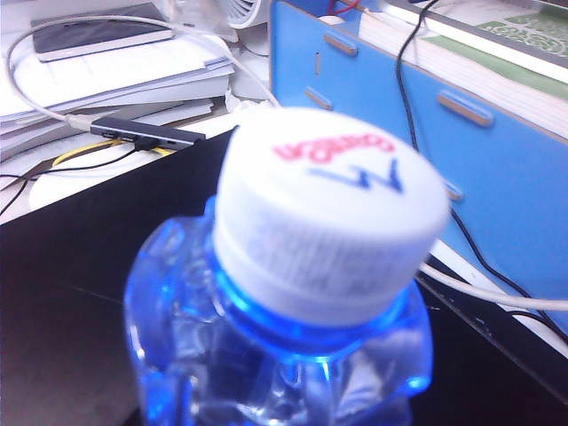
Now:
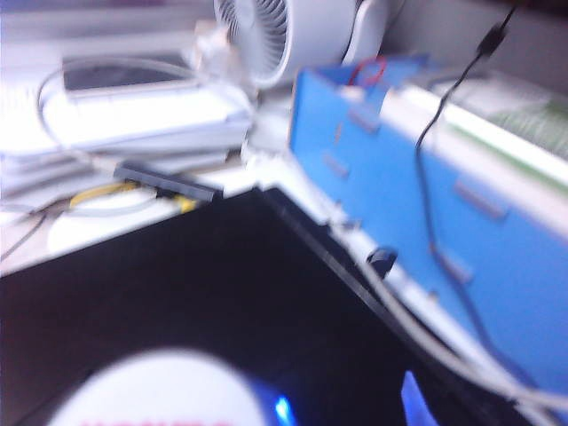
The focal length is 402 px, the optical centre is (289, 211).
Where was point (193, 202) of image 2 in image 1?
[173, 151]
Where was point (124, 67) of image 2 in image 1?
[95, 24]
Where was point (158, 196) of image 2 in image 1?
[136, 150]
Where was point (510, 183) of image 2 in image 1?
[496, 88]
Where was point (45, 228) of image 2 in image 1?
[27, 190]
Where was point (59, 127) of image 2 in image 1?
[32, 90]
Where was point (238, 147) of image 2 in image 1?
[222, 98]
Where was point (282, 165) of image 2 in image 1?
[268, 110]
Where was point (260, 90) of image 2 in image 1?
[239, 37]
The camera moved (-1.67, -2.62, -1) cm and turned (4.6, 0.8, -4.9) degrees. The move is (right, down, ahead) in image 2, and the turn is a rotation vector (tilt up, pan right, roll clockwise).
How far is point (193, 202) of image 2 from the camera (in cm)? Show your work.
In image 1: (173, 151)
Lens distortion: small
With the camera's turn undone = (173, 151) rotated by (-4.6, -0.8, 4.9) degrees = (172, 174)
Disparity in y = 174 - 202 = -28 px
Pixels from centre = 174 - 211 = -37 px
Depth = (focal length * move down - pixels from centre * move ahead) / disparity = (402 * (-2.62) - (-37) * (-1)) / (-28) = (-1053.24 - 37) / (-28) = -1090.24 / (-28) = 38.9 cm
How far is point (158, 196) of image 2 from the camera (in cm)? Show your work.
In image 1: (136, 150)
Lens distortion: small
With the camera's turn undone = (136, 150) rotated by (-4.6, -0.8, 4.9) degrees = (136, 169)
Disparity in y = 169 - 196 = -27 px
Pixels from centre = 169 - 211 = -42 px
Depth = (focal length * move down - pixels from centre * move ahead) / disparity = (402 * (-2.62) - (-42) * (-1)) / (-27) = (-1053.24 - 42) / (-27) = -1095.24 / (-27) = 40.6 cm
